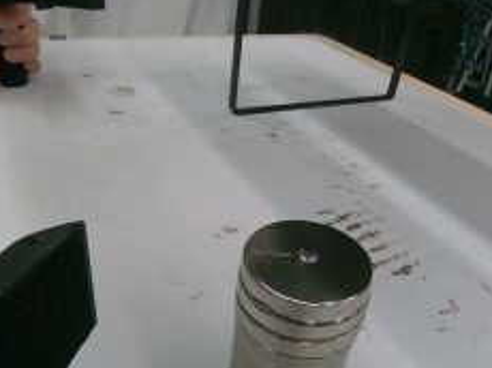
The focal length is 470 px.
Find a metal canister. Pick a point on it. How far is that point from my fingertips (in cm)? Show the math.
Where the fingertips would meet: at (299, 239), depth: about 11.2 cm
Metal canister: at (302, 294), depth: about 12.8 cm
Ahead = object depth - fingertip depth = 12.8 - 11.2 = 1.6 cm
Right of the fingertips: about 0.2 cm
Down from the fingertips: about 1.6 cm
Straight-line distance = sqrt(ahead^2 + right^2 + down^2) = sqrt(1.6^2 + 0.2^2 + 1.6^2) = 2.3 cm
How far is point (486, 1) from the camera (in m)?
2.097
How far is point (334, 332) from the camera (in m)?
0.133
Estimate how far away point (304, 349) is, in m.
0.135
